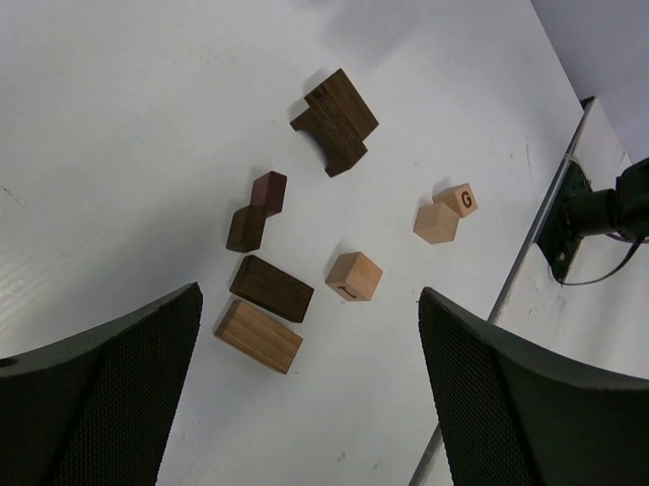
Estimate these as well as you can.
**How far is the tan cube at pixel (355, 275) from where the fingertips are?**
~17.2 centimetres

